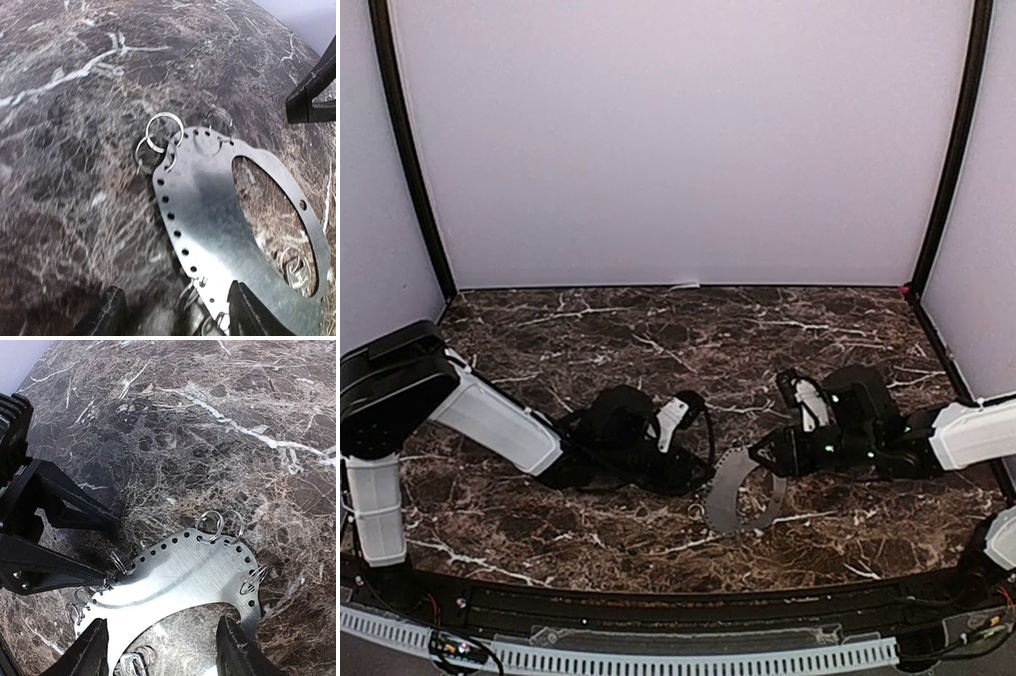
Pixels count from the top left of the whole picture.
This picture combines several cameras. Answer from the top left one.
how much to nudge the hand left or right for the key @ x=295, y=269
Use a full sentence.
Measured sideways from the fingers, the position of the key @ x=295, y=269 is 3.2 in to the right.

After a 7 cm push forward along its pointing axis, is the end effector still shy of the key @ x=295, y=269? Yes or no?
No

